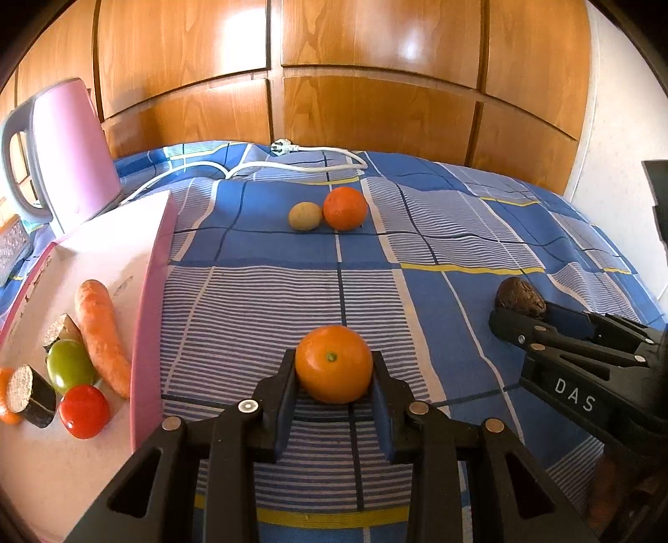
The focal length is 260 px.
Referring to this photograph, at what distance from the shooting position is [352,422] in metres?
0.099

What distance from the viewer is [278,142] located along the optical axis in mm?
374

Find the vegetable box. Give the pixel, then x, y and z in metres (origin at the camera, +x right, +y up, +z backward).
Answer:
[153,267], at (-0.110, 0.014, -0.130)

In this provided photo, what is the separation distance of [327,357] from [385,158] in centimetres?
37.4

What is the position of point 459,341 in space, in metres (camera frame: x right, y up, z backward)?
(0.073, -0.029, -0.132)

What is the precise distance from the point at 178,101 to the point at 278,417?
0.506 meters

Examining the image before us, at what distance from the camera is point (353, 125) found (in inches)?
14.90

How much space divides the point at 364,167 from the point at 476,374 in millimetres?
282

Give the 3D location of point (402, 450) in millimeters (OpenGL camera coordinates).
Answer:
(21, -46, -62)

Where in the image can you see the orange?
(334,370)

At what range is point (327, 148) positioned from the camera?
0.361m

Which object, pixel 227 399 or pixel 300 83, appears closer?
pixel 227 399

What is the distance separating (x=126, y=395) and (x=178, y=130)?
46.2 centimetres

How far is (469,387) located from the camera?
10.9cm

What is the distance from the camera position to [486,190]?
318mm

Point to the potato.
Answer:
(306, 216)

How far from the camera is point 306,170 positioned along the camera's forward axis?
0.872 feet

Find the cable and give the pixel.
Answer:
(292, 165)

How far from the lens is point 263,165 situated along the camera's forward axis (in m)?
0.256

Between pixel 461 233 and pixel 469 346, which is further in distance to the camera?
pixel 461 233

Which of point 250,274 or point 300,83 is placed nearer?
point 250,274
